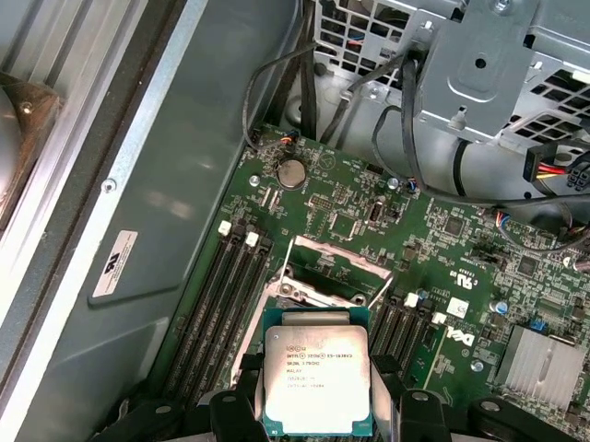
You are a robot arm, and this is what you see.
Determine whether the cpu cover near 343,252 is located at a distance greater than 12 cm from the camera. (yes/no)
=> Yes.
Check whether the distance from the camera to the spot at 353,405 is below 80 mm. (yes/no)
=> No.
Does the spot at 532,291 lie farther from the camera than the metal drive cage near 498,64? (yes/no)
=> Yes.
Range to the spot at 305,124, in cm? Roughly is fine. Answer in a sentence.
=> Looking through the camera, the spot at 305,124 is about 28 cm away.
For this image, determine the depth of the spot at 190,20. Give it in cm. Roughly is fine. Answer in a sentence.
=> The spot at 190,20 has a depth from the camera of 12 cm.
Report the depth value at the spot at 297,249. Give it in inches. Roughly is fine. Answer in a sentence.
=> The spot at 297,249 sits 10 in from the camera.
